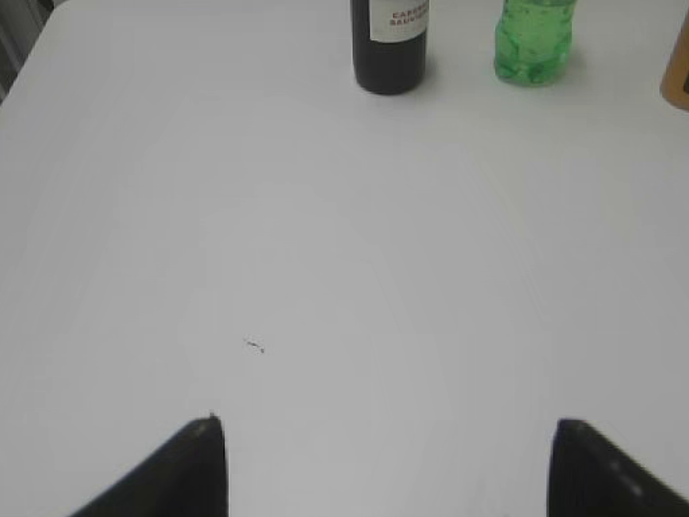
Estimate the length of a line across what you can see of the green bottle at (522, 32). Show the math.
Actual size: about 5.7 cm
Edge pixels: (496, 28), (571, 40)
Size in pixels = sqrt((571 - 496)^2 + (40 - 28)^2) = 76 px
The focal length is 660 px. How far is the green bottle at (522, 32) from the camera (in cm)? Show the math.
Distance from the camera = focal length * actual size / size in pixels = 660 * 5.7 / 76 = 49.5 cm
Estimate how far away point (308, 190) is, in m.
0.454
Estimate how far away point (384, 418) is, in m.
0.344
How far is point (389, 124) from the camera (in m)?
0.498
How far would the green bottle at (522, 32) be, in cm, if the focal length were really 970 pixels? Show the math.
Distance from the camera = focal length * actual size / size in pixels = 970 * 5.7 / 76 = 72.8 cm
